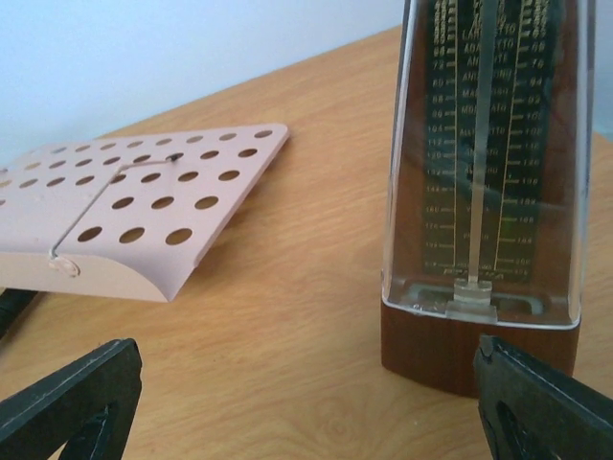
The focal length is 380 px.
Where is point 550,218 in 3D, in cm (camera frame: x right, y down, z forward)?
(8.5, -0.3, 12.9)

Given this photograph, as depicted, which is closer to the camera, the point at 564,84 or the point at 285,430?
the point at 564,84

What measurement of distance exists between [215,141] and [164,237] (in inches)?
6.49

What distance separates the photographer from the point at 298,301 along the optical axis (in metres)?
0.264

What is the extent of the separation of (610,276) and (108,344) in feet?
0.849

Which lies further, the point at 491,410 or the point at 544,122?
the point at 544,122

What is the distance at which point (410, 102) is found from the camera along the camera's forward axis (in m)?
0.120

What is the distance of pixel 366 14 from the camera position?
50.6cm

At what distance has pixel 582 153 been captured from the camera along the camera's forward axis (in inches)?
4.49

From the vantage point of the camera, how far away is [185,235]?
269mm

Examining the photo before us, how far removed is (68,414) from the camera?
0.068 metres

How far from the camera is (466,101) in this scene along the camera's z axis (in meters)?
0.113

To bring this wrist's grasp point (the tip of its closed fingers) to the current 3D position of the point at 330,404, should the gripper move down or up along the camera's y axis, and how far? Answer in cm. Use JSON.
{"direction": "down", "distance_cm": 6.7}

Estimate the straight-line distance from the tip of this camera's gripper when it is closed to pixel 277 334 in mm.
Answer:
162

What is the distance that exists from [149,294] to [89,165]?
269 millimetres

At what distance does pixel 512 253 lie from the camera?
14.2 centimetres

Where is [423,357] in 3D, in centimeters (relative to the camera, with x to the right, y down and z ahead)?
(6.0, 6.5, 18.8)

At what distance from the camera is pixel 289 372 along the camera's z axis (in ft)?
0.760

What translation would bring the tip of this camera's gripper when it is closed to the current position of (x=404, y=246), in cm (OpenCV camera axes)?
(4.2, -2.6, 6.4)

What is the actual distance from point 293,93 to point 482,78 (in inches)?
15.28

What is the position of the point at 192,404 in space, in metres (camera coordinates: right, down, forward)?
(-0.070, 0.112, 0.235)

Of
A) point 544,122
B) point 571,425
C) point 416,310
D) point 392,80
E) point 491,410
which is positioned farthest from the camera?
point 392,80

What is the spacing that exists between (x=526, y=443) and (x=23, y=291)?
39.2 cm

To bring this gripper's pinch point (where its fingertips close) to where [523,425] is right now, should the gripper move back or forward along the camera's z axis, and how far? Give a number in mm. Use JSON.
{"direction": "back", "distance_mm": 20}

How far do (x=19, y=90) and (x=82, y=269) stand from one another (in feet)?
1.341

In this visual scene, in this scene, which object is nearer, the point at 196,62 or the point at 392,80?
the point at 392,80

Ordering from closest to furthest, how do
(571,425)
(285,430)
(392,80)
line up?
(571,425) < (285,430) < (392,80)
